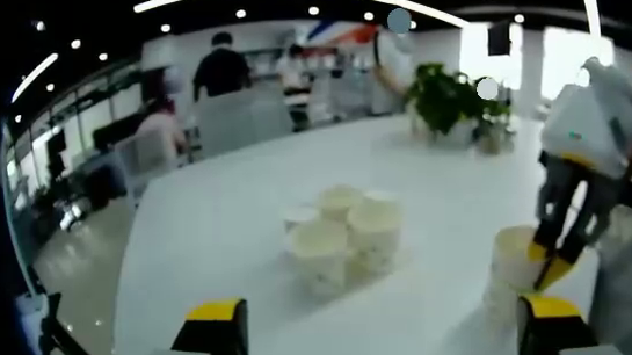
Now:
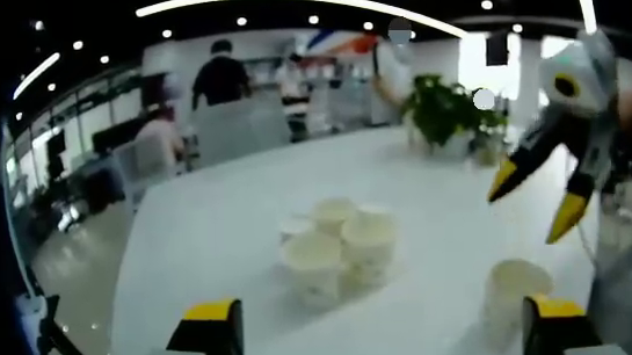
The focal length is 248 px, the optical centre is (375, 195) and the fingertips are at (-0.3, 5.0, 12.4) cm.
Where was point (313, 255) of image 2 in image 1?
[318, 242]
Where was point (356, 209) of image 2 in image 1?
[361, 196]
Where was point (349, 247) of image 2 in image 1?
[355, 233]
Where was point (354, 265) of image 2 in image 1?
[360, 251]
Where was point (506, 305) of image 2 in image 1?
[512, 290]
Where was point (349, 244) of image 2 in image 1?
[355, 230]
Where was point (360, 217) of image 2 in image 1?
[365, 204]
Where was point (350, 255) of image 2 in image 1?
[356, 241]
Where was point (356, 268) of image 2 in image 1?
[362, 255]
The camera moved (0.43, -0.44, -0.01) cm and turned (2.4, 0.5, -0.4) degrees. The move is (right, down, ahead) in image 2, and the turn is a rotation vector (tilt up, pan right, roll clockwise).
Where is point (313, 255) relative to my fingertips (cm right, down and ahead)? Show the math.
Match in image 1: (318, 242)
Lens distortion: small
Without the rotation = (318, 242) rotated by (-2.4, -0.5, 0.4) degrees = (315, 253)
Disparity in x = 315 − 313 = 2 px, too small to triangulate
Depth ≈ 27.6 cm
Right of the camera ≈ -7.2 cm
Down from the camera ≈ 6.9 cm
Offset = (right, down, depth) − fingertips = (-7.2, 6.9, 27.6) − (-0.3, 5.0, 12.4) = (-6.9, 1.9, 15.2) cm
Between the fingers? no
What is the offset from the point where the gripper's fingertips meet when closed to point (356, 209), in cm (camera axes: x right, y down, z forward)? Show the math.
Match in image 1: (361, 196)
Lens distortion: small
Without the rotation = (361, 196) rotated by (-2.4, -0.5, 0.4) degrees = (359, 206)
Disparity in x = 359 − 356 = 3 px, too small to triangulate
Depth ≈ 36.9 cm
Right of the camera = (x − centre x) × depth ÷ focal length = (356 − 375) × 36.9 ÷ 248 = -2.8 cm
Down from the camera = (y − centre y) × depth ÷ focal length = (209 − 195) × 36.9 ÷ 248 = 2.1 cm
Offset = (right, down, depth) − fingertips = (-2.8, 2.1, 36.9) − (-0.3, 5.0, 12.4) = (-2.5, -2.9, 24.5) cm
Between the fingers? no
